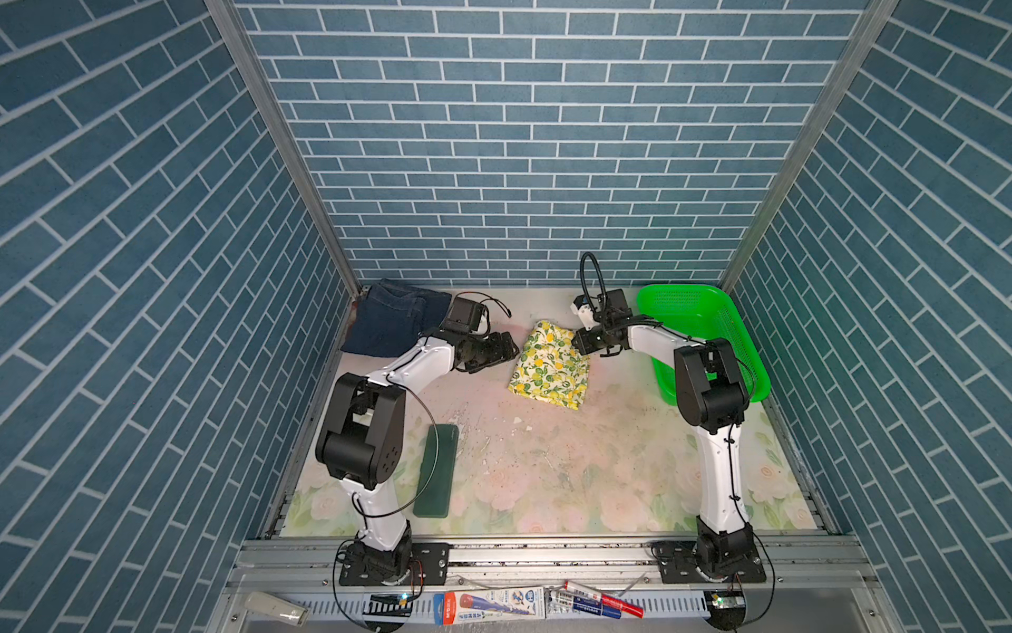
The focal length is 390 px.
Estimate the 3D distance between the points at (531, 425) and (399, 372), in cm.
46.7
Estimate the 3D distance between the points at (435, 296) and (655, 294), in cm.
64.6
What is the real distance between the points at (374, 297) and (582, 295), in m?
0.576
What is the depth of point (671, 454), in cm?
89.9
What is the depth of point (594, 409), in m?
0.977
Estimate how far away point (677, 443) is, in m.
0.914
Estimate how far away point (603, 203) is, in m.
1.052
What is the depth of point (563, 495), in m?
0.842
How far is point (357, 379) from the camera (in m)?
0.516
